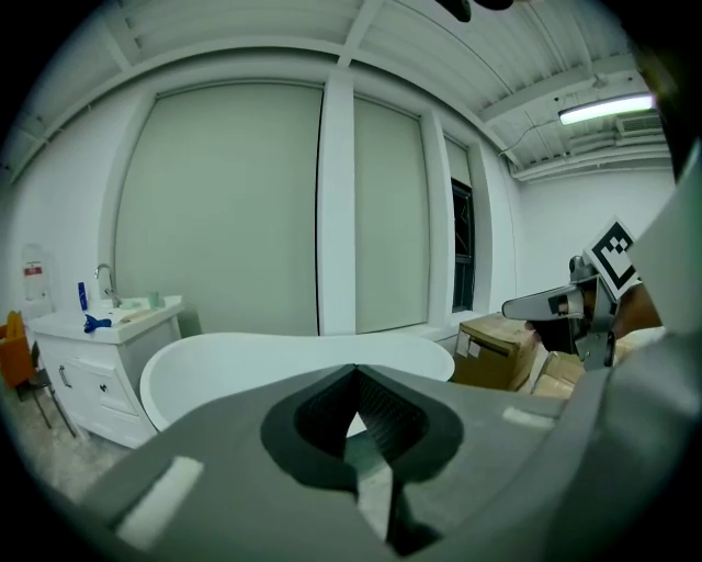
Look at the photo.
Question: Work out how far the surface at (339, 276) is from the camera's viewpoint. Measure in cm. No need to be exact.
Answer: 96

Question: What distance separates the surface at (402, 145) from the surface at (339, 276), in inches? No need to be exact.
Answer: 51

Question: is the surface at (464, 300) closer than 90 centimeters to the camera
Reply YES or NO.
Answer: NO.

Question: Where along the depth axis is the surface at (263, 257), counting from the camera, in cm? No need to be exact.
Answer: 91

